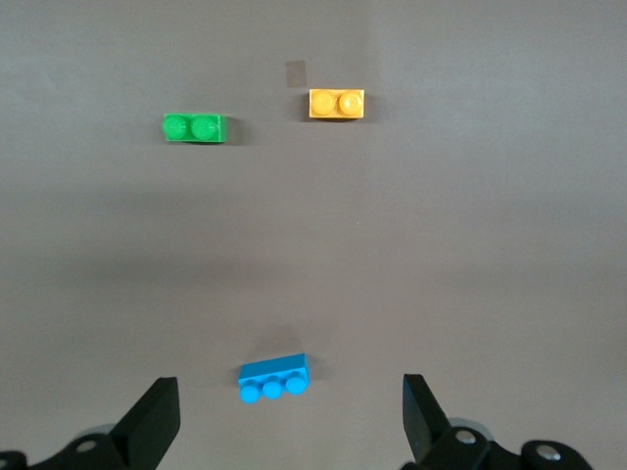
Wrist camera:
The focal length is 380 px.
If pixel rows were numbered from the bottom of the photo upward, which of the block seen at [268, 377] or the green brick seen at [181, 127] would sit on a lower-numbered row? -> the block
If a grasp were aimed at the exact centre of this view, on which side of the green brick seen at [181, 127] would the gripper close, right or left? -> right
If detections are sorted by top-left-origin y in descending order, which comes first, the block seen at [268, 377] or the green brick seen at [181, 127]? -> the block
If the green brick seen at [181, 127] were pushed farther away from the gripper in the camera view, which side of the gripper would it end up on, left or right? -> left
